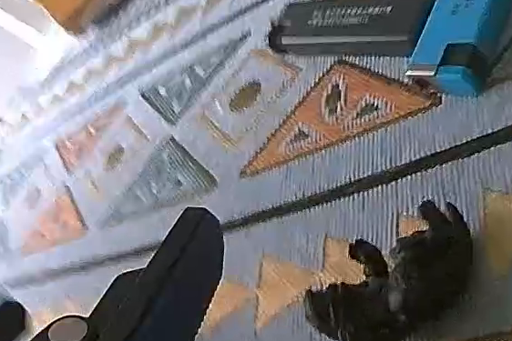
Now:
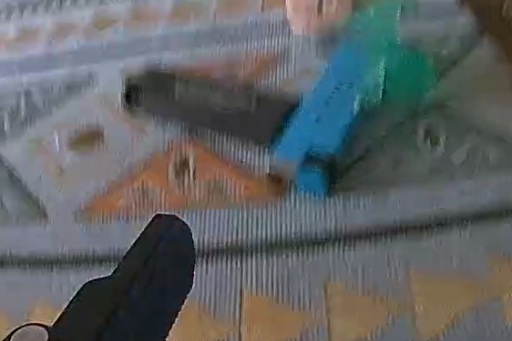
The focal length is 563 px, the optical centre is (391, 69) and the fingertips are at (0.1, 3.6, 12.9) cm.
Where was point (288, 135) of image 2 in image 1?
[425, 36]
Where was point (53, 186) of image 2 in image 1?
[220, 152]
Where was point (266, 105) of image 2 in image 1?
[403, 9]
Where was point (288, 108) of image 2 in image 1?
[425, 6]
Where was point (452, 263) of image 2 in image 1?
out of view
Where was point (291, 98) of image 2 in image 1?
out of view
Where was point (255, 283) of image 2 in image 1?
[410, 206]
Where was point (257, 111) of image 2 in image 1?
[394, 19]
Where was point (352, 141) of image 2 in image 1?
[500, 22]
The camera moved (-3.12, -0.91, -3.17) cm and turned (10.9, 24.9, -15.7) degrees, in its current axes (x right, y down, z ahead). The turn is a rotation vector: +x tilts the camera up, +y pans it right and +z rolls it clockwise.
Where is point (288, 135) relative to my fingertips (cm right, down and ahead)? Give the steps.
Match in image 1: (425, 36)
Lens distortion: small
Corrected for the turn = (425, 36) rotated by (-10.9, -24.9, 15.7) degrees = (165, 121)
Parallax in x = 165 − 288 = -123 px
Pixels from centre = 165 − 391 = -226 px
Depth = (focal length × move right − pixels from centre × move ahead) / parallax = (563 × (-3.12) − (-226) × (-3.17)) / (-123) = (-1756.56 − 716.42) / (-123) = -2472.98 / (-123) = 20.1 cm
Right of the camera = (x − centre x) × depth / focal length = (288 − 391) × 20.1 / 563 = -3.7 cm
Down from the camera = (y − centre y) × depth / focal length = (135 − 69) × 20.1 / 563 = 2.4 cm
From the fingertips = (right, down, depth) − fingertips = (-3.7, 2.4, 20.1) − (0.1, 3.6, 12.9) = (-3.8, -1.2, 7.2) cm
Is that point where the fingertips would close? no
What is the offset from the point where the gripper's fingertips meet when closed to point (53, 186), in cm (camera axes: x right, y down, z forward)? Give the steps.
Match in image 1: (220, 152)
Lens distortion: too large to triangulate
Depth by eye ≈ 19.8 cm
Right of the camera ≈ -13.9 cm
Down from the camera ≈ 4.8 cm
From the fingertips = (right, down, depth) − fingertips = (-13.9, 4.8, 19.8) − (0.1, 3.6, 12.9) = (-14.0, 1.2, 6.9) cm
Is that point where the fingertips would close? no
